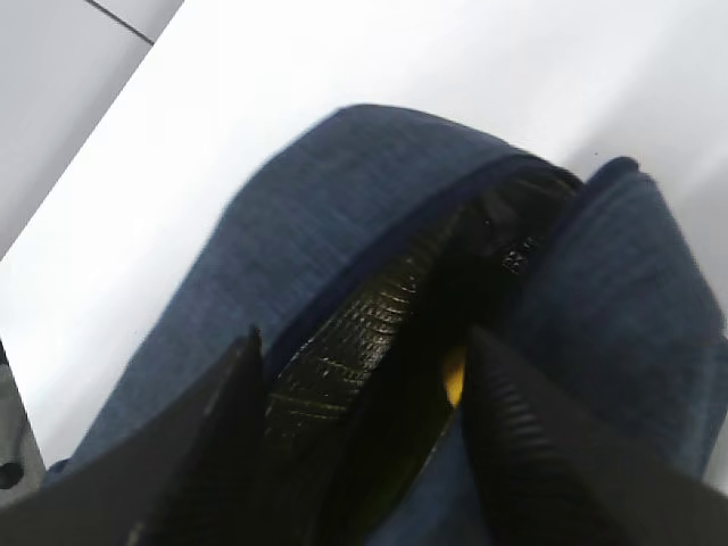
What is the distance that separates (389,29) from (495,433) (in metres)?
0.367

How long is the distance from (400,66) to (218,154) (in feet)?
0.575

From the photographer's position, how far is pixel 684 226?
27.4cm

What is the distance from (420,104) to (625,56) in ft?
0.412

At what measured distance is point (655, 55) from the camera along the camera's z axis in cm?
30.2

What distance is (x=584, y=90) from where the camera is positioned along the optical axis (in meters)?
0.319

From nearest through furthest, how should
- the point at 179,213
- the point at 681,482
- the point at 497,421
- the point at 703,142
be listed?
the point at 681,482, the point at 497,421, the point at 703,142, the point at 179,213

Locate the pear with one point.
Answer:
(454, 377)

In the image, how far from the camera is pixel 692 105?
0.286 m

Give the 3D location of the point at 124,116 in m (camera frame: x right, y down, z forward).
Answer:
(-0.244, -0.137, 0.566)

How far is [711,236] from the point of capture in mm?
267

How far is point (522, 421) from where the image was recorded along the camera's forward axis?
0.085m

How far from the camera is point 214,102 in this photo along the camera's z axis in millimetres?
495

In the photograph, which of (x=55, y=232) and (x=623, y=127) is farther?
(x=55, y=232)

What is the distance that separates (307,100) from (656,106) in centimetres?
24.6

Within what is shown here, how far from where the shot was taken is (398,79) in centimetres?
39.2

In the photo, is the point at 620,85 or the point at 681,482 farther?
the point at 620,85

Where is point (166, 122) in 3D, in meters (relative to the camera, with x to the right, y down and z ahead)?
(-0.187, -0.122, 0.525)
